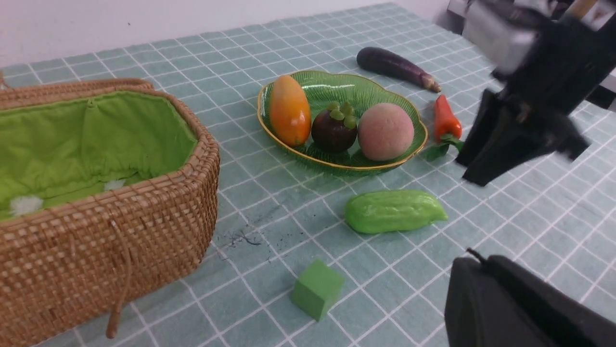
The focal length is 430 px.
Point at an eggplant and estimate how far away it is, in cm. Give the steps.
Position in the image: (379, 60)
Edge pixels: (357, 54), (433, 78)
Span in pixels = √((433 - 357)² + (78 - 54)²) = 80 px
Real span ≈ 15.6 cm
Depth = focal length · real span / span in pixels = 430 · 15.6 / 80 = 83.8 cm
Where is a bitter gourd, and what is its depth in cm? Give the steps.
Position in the image: (383, 211)
Edge pixels: (344, 215), (441, 206)
Span in pixels = √((441 - 344)² + (215 - 206)²) = 97 px
Real span ≈ 12.0 cm
Depth = focal length · real span / span in pixels = 430 · 12.0 / 97 = 53.2 cm
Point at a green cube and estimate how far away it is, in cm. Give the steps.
Position in the image: (319, 283)
Edge pixels: (302, 309), (332, 269)
Span in pixels = √((332 - 302)² + (309 - 269)²) = 50 px
Real span ≈ 5.0 cm
Depth = focal length · real span / span in pixels = 430 · 5.0 / 50 = 43.0 cm
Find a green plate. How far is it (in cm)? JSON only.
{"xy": [340, 87], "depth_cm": 74.1}
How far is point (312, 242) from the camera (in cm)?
51.3
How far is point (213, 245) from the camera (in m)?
0.482
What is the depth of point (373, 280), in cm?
48.5
